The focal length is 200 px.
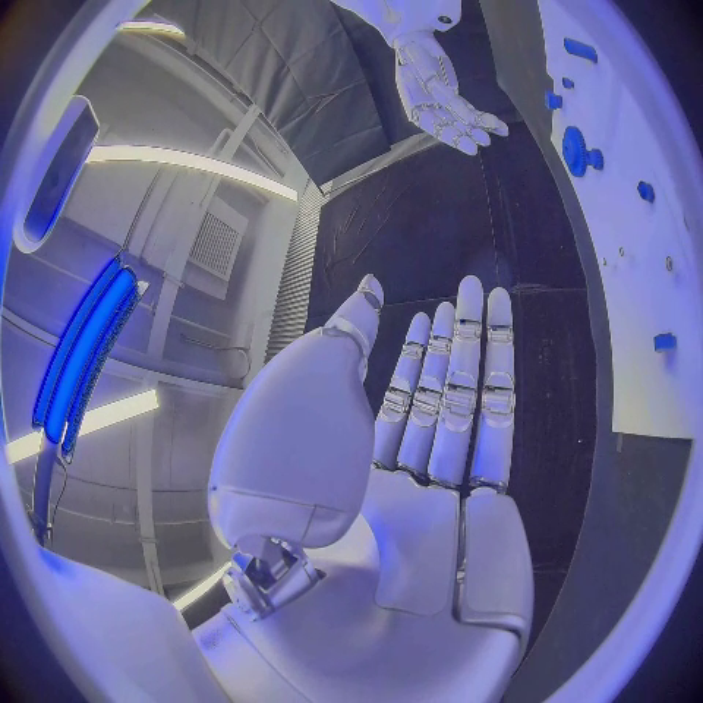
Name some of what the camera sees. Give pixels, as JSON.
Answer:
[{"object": "task board", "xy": [645, 218]}]

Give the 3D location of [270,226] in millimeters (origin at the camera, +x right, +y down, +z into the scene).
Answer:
(-972, -1180, 2011)

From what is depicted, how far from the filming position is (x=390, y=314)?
828 mm

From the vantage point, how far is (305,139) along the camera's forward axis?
97.5 centimetres

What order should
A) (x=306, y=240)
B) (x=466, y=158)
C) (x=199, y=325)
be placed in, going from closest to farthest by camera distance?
(x=466, y=158), (x=306, y=240), (x=199, y=325)

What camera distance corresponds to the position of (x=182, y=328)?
1668mm

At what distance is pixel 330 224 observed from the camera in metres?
1.188

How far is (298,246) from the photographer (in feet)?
4.938

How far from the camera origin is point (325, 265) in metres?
1.147

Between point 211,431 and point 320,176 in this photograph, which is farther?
point 211,431

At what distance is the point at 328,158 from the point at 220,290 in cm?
168.5

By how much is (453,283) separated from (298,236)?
4.384ft

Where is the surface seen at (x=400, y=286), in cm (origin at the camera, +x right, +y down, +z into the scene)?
(19.6, -23.2, 82.4)

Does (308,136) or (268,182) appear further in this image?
(268,182)

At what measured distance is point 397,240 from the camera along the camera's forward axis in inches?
34.02

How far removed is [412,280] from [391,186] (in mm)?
516

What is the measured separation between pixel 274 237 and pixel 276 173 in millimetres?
1062

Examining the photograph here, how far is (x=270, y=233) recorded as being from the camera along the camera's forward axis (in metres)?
1.980
